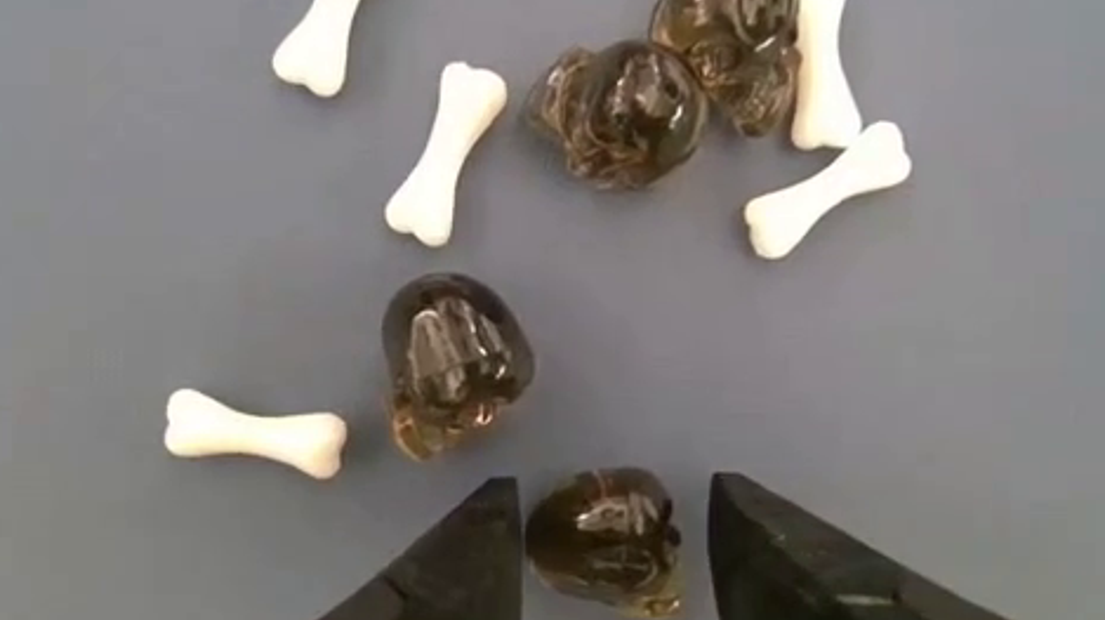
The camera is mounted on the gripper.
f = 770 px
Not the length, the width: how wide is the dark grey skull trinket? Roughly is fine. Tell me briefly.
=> Around 0.02 m across.
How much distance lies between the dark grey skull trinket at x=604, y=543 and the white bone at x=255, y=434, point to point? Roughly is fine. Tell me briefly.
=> Looks like 0.05 m.
